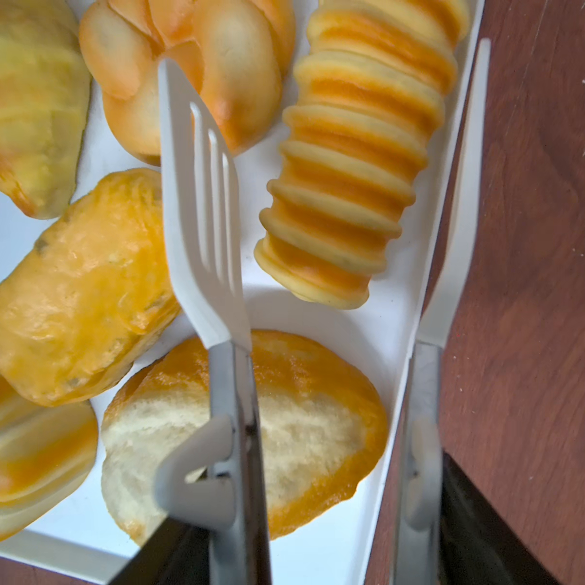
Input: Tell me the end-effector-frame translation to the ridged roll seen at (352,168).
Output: 0.006 meters right, then 0.069 meters up, then 0.071 meters forward
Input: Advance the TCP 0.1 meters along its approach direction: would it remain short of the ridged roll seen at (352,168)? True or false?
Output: false
